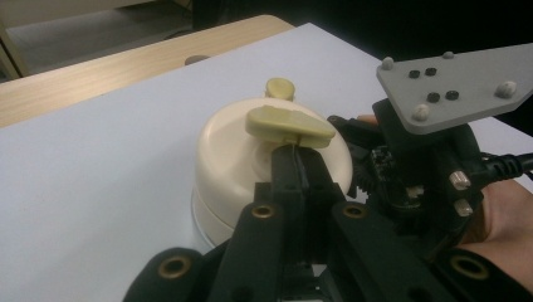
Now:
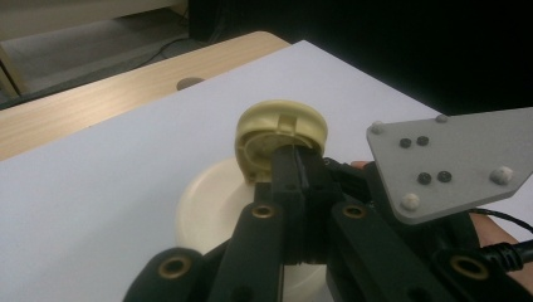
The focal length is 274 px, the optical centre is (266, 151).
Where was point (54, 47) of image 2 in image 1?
[58, 36]
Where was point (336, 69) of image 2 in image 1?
[340, 50]
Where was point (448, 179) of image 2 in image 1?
[455, 97]
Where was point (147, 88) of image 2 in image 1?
[154, 64]
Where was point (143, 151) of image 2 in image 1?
[151, 119]
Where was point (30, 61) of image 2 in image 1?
[35, 50]
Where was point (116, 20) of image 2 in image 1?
[119, 11]
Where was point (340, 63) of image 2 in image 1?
[344, 45]
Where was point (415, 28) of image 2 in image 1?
[420, 10]
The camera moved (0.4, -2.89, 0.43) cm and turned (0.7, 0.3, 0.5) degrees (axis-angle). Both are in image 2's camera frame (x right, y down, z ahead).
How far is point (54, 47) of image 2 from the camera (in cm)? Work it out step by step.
In image 1: (58, 36)
Lens distortion: small
With the camera's turn undone = (58, 36) rotated by (-0.7, -0.3, -0.5) degrees = (56, 41)
Disparity in y = 41 − 47 = -6 px, too small to triangulate
Depth by eye ≈ 139.0 cm
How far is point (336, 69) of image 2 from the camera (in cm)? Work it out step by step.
In image 1: (340, 50)
Lens distortion: small
With the camera's turn undone = (340, 50) rotated by (-0.7, -0.3, -0.5) degrees = (337, 53)
Disparity in y = 53 − 69 = -16 px
Pixels from centre = 53 − 151 = -98 px
Depth = (focal length × move down − pixels from centre × move ahead) ÷ disparity = (274 × (-2.89) − (-98) × 0.43) ÷ (-16) = (-791.86 − (-42.14)) ÷ (-16) = -749.72 ÷ (-16) = 46.9 cm
